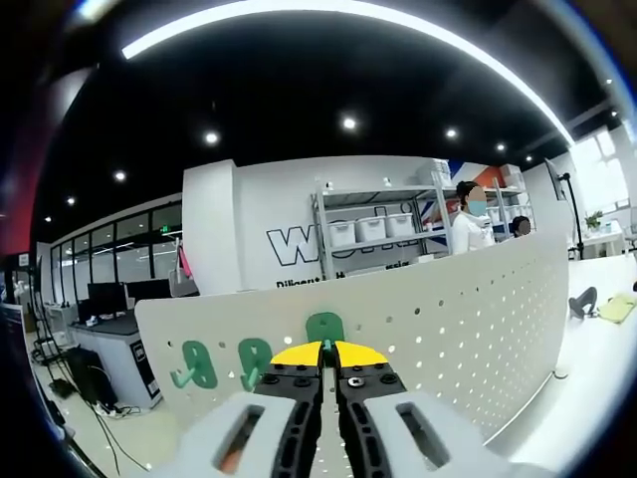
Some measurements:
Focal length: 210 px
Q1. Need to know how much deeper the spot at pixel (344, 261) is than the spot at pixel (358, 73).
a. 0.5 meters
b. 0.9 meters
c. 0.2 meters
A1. b.

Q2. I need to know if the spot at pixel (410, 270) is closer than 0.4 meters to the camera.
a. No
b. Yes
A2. b.

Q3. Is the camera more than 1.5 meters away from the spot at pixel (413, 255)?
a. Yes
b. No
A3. a.

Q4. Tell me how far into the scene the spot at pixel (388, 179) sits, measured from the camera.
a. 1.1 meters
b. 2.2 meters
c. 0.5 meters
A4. b.

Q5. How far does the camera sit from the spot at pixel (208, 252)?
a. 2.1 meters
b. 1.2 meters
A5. a.

